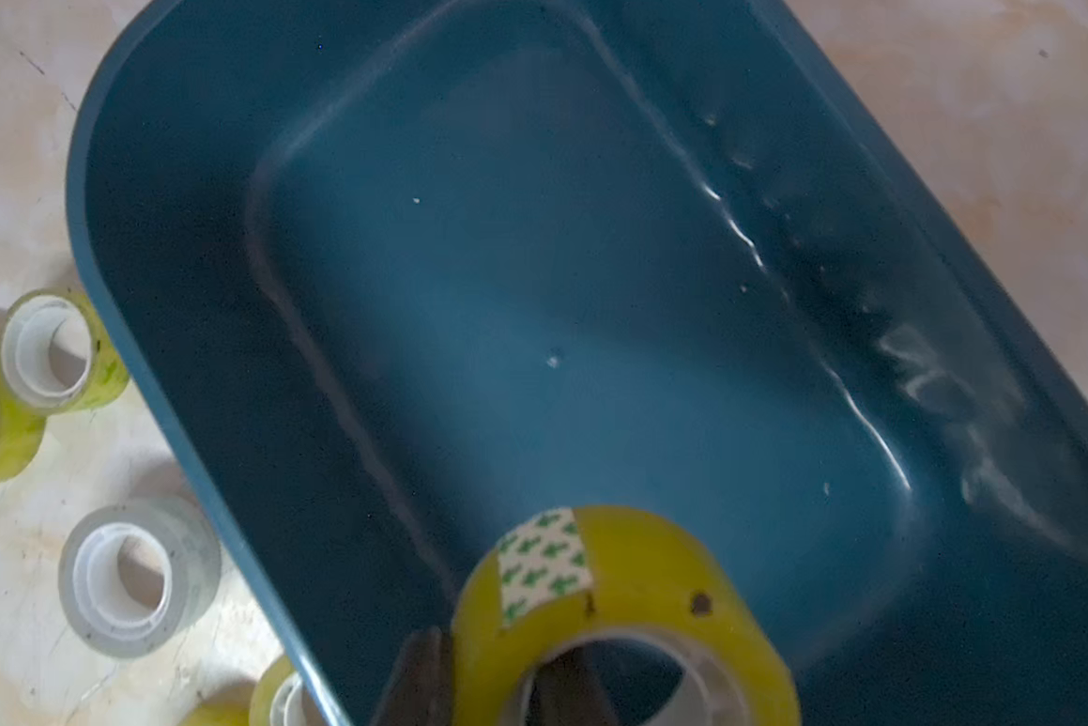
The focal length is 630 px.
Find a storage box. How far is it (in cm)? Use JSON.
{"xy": [163, 209], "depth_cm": 17.7}
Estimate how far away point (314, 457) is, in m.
0.18
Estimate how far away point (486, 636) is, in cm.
8.1
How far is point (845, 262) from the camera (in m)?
0.17
